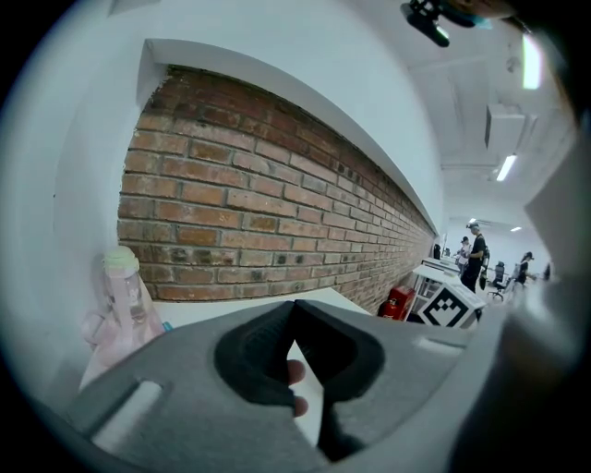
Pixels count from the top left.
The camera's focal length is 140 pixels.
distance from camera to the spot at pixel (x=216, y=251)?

14.6 inches.

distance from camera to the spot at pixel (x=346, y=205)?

24.8 inches.

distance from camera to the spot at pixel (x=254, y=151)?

14.8 inches.

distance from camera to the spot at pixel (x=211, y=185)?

13.2 inches.

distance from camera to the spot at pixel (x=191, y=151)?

11.3 inches.

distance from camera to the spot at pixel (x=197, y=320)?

11.4 inches.

